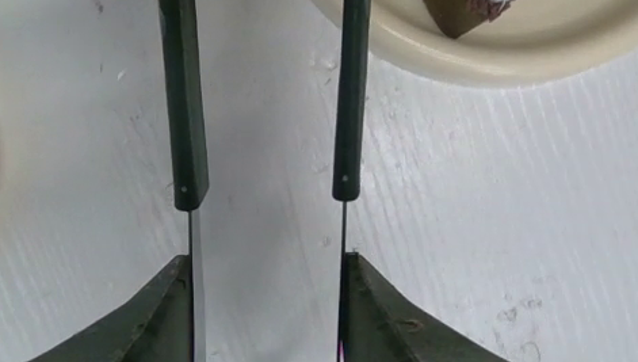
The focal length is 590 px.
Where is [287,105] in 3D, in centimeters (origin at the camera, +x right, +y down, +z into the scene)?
(-1.1, -2.7, 20.7)

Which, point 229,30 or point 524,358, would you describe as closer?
point 229,30

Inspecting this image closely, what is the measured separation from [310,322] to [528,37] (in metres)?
0.125

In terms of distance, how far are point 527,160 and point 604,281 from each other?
0.055 metres

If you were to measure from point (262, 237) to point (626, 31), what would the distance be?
0.463 feet

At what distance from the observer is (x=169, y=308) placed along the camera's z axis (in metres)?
0.102

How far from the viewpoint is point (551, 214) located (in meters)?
0.220

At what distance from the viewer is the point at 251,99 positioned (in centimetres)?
20.6

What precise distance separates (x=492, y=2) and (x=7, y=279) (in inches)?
7.40

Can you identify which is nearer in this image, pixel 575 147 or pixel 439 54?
pixel 439 54

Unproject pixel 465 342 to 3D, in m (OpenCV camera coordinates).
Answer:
(0.022, 0.025, 0.091)

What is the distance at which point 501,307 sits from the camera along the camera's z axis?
22.3 cm

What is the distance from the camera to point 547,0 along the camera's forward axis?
20.4cm

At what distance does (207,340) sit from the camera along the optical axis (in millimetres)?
214

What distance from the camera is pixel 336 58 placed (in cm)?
20.7

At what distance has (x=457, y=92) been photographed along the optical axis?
212mm

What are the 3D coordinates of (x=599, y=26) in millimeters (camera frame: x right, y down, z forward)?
(93, -51, 203)

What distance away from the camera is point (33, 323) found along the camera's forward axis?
0.678 feet

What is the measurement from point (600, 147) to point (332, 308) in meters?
0.114

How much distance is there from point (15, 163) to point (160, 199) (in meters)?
0.053
